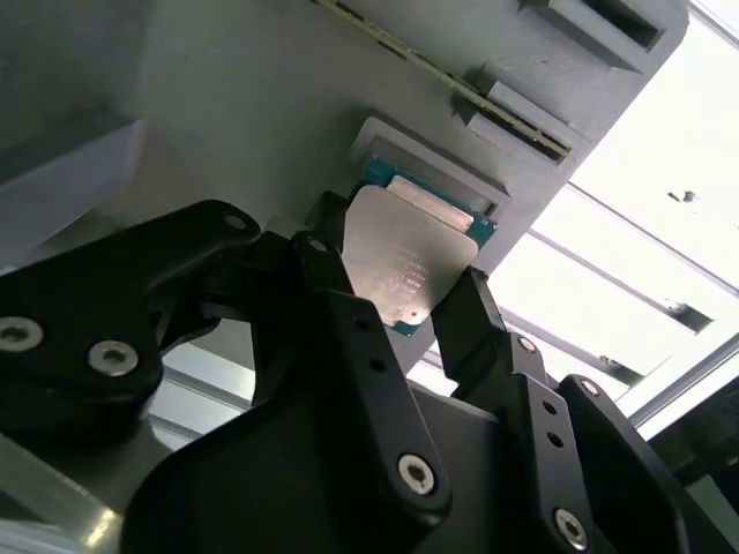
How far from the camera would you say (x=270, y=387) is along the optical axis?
0.306 ft

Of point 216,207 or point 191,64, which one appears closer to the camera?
point 216,207

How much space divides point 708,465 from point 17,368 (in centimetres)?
153.9

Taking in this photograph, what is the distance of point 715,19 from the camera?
14.5 centimetres

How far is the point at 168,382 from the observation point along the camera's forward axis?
236 millimetres

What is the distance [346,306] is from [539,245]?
0.124 m

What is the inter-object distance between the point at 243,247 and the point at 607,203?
0.145m

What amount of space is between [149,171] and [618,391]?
235 millimetres

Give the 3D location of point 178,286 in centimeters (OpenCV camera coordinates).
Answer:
(-3.7, 0.2, 9.0)

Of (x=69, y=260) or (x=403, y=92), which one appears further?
(x=403, y=92)

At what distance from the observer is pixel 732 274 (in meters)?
0.192

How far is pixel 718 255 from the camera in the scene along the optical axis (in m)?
0.187

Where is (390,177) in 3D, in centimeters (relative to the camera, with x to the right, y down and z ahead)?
(0.7, -2.8, 13.3)

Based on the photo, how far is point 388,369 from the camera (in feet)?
0.257

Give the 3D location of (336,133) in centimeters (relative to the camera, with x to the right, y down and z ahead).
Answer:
(-1.1, -5.0, 16.0)

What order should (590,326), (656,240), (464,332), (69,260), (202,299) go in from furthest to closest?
(590,326)
(656,240)
(464,332)
(202,299)
(69,260)

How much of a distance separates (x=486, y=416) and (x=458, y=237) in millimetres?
62

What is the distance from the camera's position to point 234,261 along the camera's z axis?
0.333 ft

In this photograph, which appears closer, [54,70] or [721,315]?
[54,70]

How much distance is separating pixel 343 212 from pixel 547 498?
90 millimetres

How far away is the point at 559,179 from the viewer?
0.540 ft

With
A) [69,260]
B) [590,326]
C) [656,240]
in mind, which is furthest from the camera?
[590,326]

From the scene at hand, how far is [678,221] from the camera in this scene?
0.181 m
